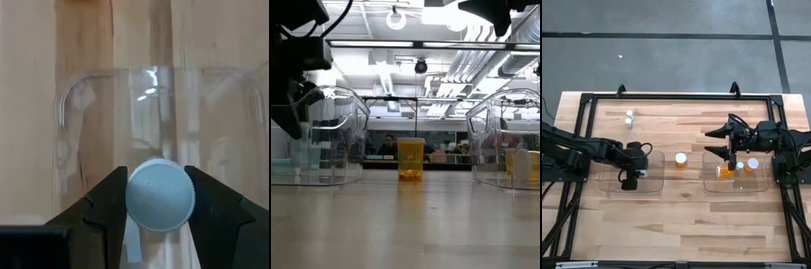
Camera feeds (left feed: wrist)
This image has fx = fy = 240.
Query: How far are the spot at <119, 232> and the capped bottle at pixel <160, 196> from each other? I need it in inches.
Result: 0.7 inches.
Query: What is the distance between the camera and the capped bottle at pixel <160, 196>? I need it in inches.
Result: 3.4 inches.
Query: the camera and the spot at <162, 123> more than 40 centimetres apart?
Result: No.
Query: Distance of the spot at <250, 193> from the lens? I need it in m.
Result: 0.167 metres.
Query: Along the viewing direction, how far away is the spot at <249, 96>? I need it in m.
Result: 0.177 metres.
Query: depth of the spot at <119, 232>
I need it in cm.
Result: 8.3 centimetres.
